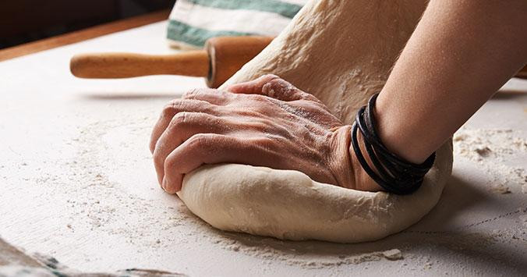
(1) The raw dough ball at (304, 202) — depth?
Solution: Somewhere near 0.763 metres.
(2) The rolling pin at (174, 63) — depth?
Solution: Somewhere near 1.129 metres.
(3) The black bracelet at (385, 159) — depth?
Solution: Somewhere near 0.775 metres.
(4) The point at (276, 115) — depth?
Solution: Somewhere near 0.838 metres.
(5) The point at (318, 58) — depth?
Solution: Somewhere near 0.920 metres.
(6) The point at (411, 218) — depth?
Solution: Somewhere near 0.798 metres.
